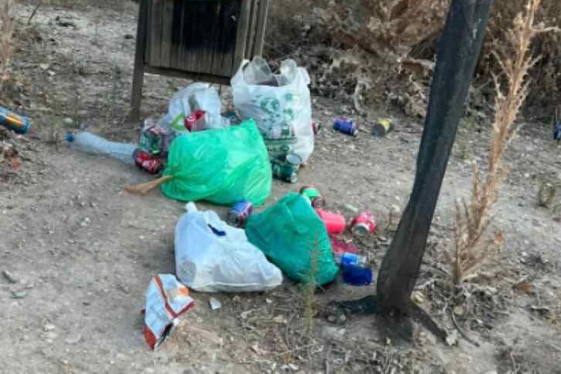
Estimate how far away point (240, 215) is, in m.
3.69
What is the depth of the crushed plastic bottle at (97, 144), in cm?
423.0
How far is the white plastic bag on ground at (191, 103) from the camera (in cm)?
438.7
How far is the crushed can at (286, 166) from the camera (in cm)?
426.6
